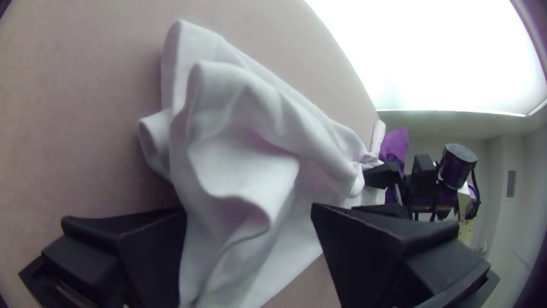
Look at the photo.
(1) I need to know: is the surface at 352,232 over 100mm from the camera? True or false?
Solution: false
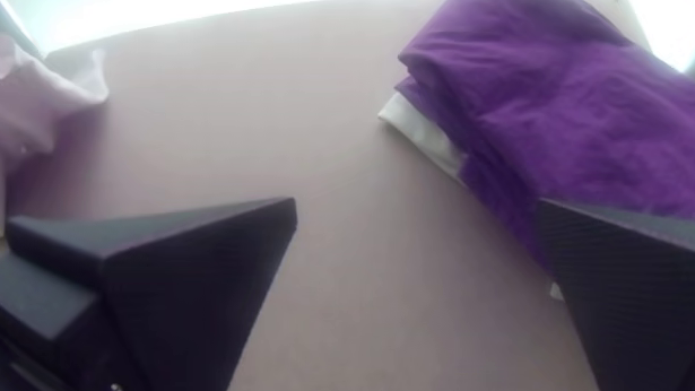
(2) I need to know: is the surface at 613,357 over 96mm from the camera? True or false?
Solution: false
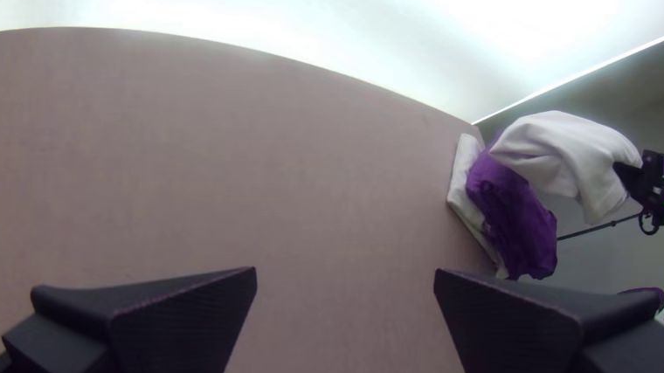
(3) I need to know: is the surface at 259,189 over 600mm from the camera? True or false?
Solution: false
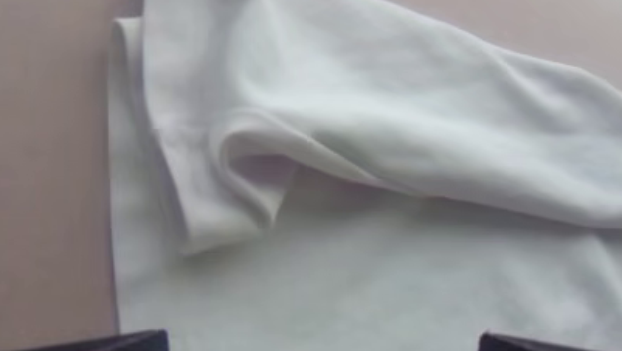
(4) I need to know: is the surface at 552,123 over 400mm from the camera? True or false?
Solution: false
